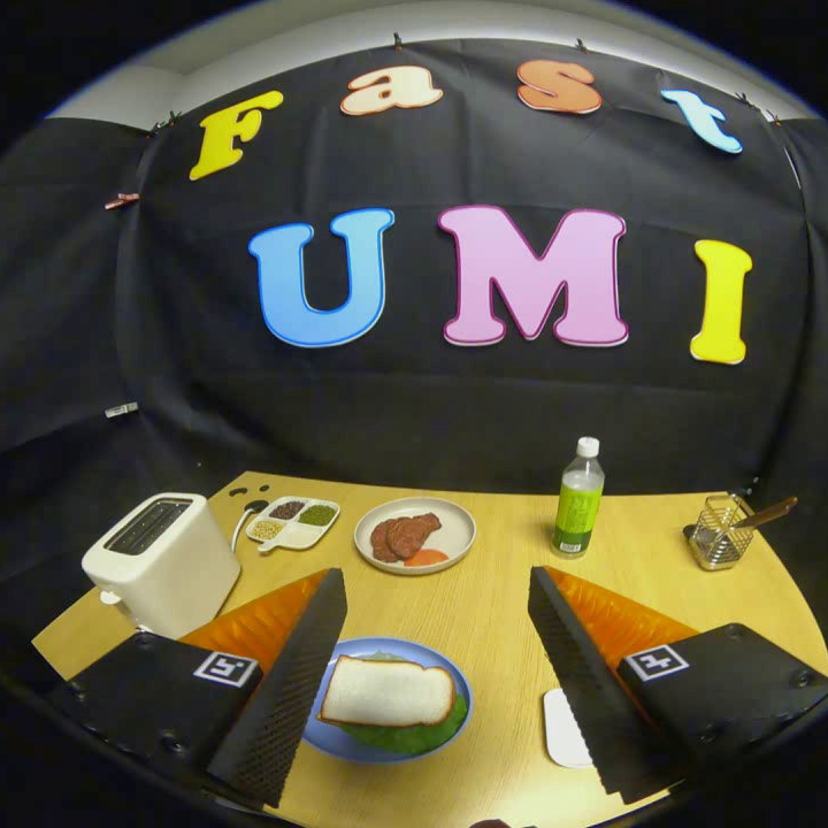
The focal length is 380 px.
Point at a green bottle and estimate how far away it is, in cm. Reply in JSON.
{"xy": [581, 492], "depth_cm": 48.5}
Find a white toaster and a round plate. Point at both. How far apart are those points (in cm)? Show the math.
White toaster: at (161, 565), depth ≈ 31.6 cm
Round plate: at (453, 538), depth ≈ 60.5 cm
Difference in the image plane ≈ 34.2 cm
Depth difference = 60.5 - 31.6 = 28.9 cm
Total distance = sqrt(difference in the image plane^2 + depth difference^2) = sqrt(34.2^2 + 28.9^2) = 44.8 cm
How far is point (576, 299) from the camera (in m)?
0.63
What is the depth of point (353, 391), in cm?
77.3
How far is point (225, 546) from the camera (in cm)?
46.2
